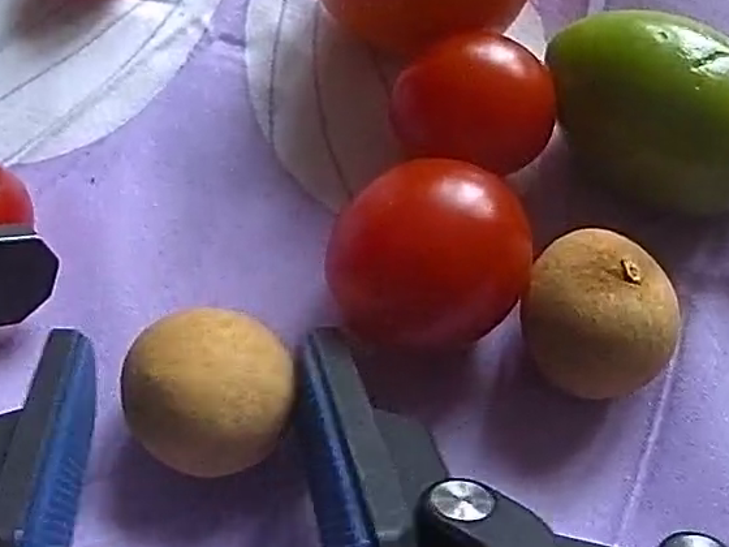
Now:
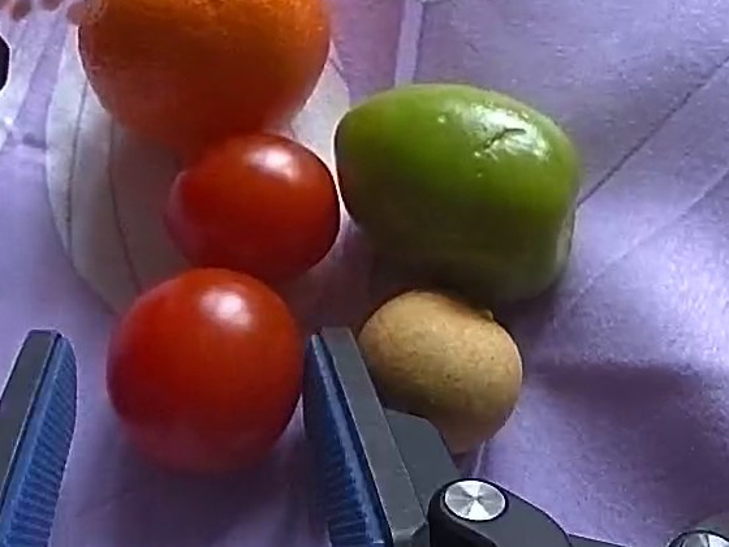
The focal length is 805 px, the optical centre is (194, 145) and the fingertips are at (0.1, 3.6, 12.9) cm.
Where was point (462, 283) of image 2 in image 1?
[653, 200]
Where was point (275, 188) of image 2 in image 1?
[503, 82]
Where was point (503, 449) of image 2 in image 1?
[696, 352]
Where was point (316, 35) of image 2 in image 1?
out of view
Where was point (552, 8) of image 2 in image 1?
out of view
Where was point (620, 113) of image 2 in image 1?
out of view
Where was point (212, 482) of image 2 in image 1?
[435, 360]
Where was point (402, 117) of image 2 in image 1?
[619, 34]
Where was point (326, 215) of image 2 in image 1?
[546, 114]
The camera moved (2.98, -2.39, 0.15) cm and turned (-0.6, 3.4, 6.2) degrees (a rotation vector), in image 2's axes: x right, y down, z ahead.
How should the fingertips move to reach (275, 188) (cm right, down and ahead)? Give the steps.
Match in image 1: (503, 82)
Lens distortion: too large to triangulate
Estimated depth ≈ 12.7 cm
Right of the camera = (x - centre x) · depth / focal length = (275 - 194) · 12.7 / 805 = 1.3 cm
Down from the camera = (y - centre y) · depth / focal length = (188 - 145) · 12.7 / 805 = 0.7 cm
From the fingertips = (right, down, depth) - fingertips = (1.3, 0.7, 12.7) - (0.1, 3.6, 12.9) = (1.2, -2.9, -0.2) cm
If I closed now, would that point be between the fingertips? no
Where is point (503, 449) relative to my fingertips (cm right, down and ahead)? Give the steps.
Match in image 1: (696, 352)
Lens distortion: noticeable, but triangulation still works here
With the camera's turn undone = (696, 352) rotated by (0.6, -3.4, -6.2) degrees = (649, 285)
Parallax in y = 285 - 449 = -164 px
Pixels from centre = 285 - 145 = 140 px
Depth = (focal length · move down - pixels from centre · move ahead) / parallax = (805 · (-2.39) - 140 · 0.15) / (-164) = (-1923.95 - 21) / (-164) = -1944.95 / (-164) = 11.9 cm
Right of the camera ≈ 5.0 cm
Down from the camera ≈ 5.0 cm
From the fingertips = (right, down, depth) - fingertips = (5.0, 5.0, 11.9) - (0.1, 3.6, 12.9) = (4.9, 1.4, -1.0) cm
If I closed now, would that point be between the fingertips? maybe
